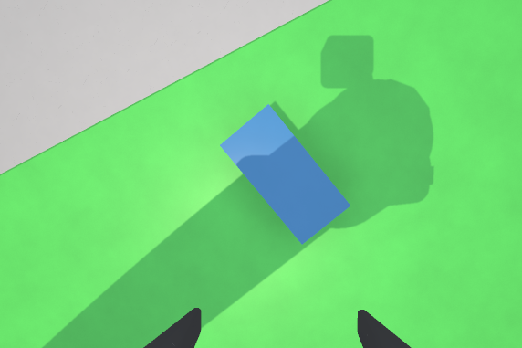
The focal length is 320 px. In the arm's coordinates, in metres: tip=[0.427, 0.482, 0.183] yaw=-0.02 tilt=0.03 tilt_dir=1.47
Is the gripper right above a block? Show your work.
Block: at (285, 174)
Where the gripper would land: (279, 234)
Error right in the image ≈ 0.004 m
Error up in the image ≈ 0.054 m
Image right, in the arm's axes = (cos(yaw), sin(yaw)) = (cos(-0.02), sin(-0.02)) = (1.000, -0.020)
Image up, in the arm's axes = (-sin(yaw), cos(yaw)) = (0.020, 1.000)
Move = error right × image right + error up × image up = 0.004 × (1.000, -0.020) + 0.054 × (0.020, 1.000) = (0.005, 0.054) m
Target = tip + move = (0.427, 0.482) + (0.005, 0.054) = (0.432, 0.536) m
Distance to move = √(0.005² + 0.054²) = 0.054 m
Lined up (within 0.02 m)? 0.054 ≥ 0.02, so no
